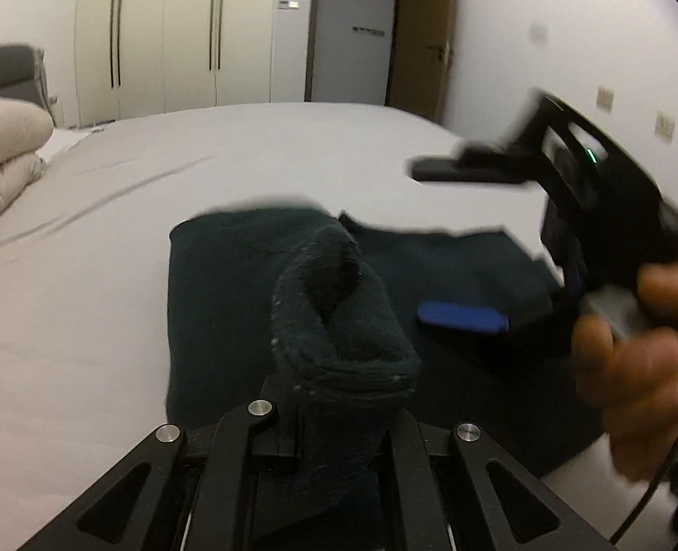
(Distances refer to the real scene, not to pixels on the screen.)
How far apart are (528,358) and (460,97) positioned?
7.744 ft

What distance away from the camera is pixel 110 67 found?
1358 mm

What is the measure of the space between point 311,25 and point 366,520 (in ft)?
10.549

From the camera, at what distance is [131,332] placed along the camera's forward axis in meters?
0.183

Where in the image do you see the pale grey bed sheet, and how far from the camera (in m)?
(59, 274), 0.220 m

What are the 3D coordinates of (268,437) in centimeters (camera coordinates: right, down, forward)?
(-1.7, 4.1, 6.7)

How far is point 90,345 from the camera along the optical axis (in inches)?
6.53

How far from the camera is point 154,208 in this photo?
0.338 metres

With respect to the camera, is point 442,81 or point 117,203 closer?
point 117,203

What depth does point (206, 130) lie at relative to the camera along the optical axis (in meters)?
0.723

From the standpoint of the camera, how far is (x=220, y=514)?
1.52 inches

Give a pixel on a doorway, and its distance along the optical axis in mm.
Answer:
(356, 35), 2676 mm

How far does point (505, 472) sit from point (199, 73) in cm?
246.9

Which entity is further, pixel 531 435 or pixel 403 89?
pixel 403 89

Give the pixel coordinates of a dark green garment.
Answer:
(229, 298)

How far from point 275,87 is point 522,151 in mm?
2792

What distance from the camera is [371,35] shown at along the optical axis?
2.724 metres

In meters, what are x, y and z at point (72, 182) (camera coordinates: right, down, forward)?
(-0.560, -0.199, 0.429)

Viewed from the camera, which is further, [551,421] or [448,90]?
[448,90]

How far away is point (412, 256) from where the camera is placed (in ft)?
0.862
